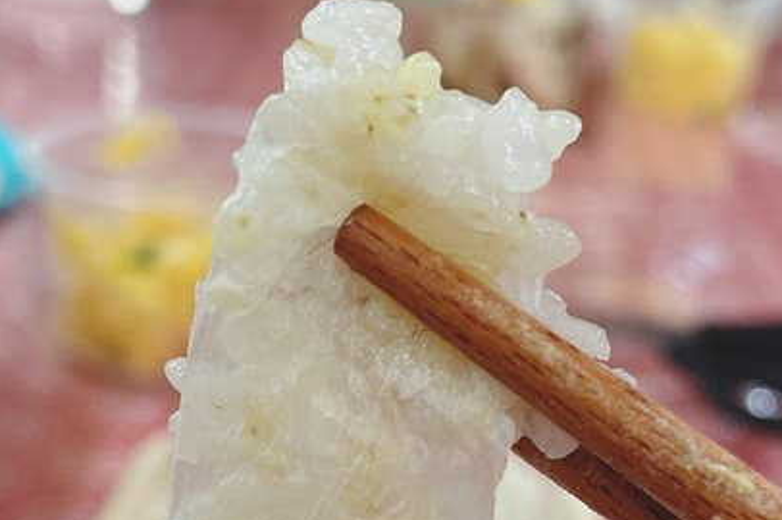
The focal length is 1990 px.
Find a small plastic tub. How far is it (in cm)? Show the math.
Location: (133, 232)
Edge pixels: (101, 372), (162, 108)
Size in the image = √((162 - 101)² + (372 - 108)²) = 271 px
True size ≈ 8.3 cm
Distance from the camera = focal length × true size / size in the image = 1990 × 8.3 / 271 = 60.9 cm
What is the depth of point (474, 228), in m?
0.390
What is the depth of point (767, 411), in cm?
62.1
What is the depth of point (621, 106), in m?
0.939
